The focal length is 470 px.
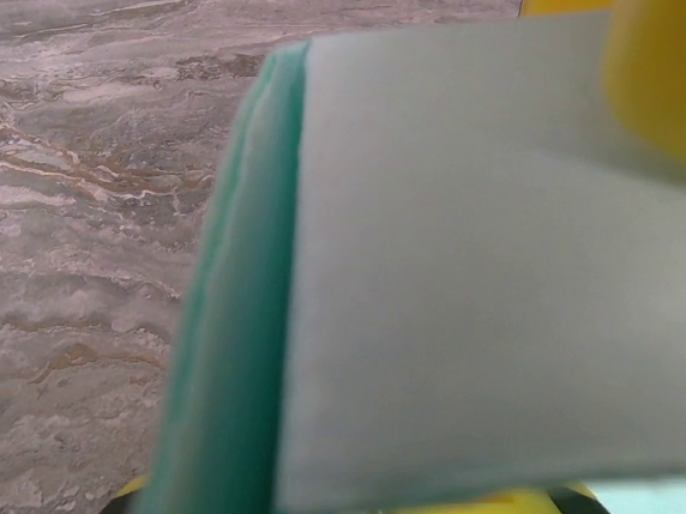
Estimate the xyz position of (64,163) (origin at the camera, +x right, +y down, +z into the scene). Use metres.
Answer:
(-0.105, -0.035, 0.177)

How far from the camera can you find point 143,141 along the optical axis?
0.193 meters

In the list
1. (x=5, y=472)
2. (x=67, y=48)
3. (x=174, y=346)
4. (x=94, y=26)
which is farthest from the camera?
(x=94, y=26)

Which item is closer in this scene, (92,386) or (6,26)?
(92,386)

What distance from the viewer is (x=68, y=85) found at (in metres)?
0.216

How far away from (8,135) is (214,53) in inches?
4.59

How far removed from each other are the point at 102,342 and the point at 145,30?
0.213m

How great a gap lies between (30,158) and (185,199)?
0.202 feet

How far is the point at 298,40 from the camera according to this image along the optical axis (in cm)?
28.7

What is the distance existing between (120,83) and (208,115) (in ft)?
0.159

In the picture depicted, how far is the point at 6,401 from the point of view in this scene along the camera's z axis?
0.112 m

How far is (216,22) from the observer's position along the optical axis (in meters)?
0.290

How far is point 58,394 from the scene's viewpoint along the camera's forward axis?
115 mm

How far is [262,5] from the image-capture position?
12.66 inches

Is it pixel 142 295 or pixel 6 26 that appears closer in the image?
pixel 142 295

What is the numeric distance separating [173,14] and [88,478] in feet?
0.907

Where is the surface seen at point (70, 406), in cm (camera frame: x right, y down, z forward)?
(-6.7, 3.7, 11.4)

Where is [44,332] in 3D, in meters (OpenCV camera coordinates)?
(-0.081, 0.021, 0.127)

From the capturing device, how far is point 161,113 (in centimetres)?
21.1

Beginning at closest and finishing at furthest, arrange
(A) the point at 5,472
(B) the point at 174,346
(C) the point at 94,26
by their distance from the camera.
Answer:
(A) the point at 5,472 → (B) the point at 174,346 → (C) the point at 94,26

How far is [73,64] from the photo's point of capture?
9.08 inches

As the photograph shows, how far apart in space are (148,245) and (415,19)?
0.282 meters

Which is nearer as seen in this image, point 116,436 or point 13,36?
point 116,436
